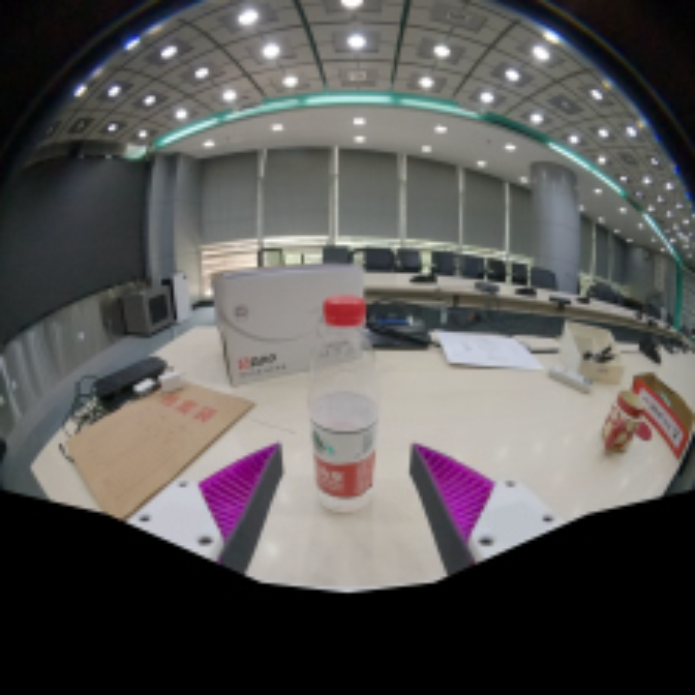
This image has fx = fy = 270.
Someone wants to drag the cardboard box at pixel x=578, y=339 to the white box at pixel x=265, y=318. Do they drag it right or left in the picture?
A) right
B) left
-> B
To bring the red-capped bottle at pixel x=342, y=389 to the cardboard box at pixel x=578, y=339, is the motion to the right or to the left in the image?
A) right
B) left
-> A
Is the cardboard box at pixel x=578, y=339 supposed to come closer to the camera or go farther from the camera to get to the red-capped bottle at pixel x=342, y=389?
A) closer
B) farther
-> A
To be at the red-capped bottle at pixel x=342, y=389, must the white box at pixel x=265, y=318 go farther from the camera or closer to it?
A) farther
B) closer
-> B
